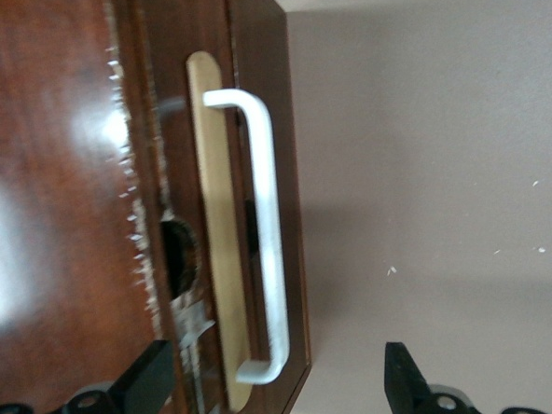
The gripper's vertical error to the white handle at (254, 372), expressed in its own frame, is 0.029 m down.
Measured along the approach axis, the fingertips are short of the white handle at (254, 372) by 0.045 m.
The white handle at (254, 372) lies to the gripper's left.
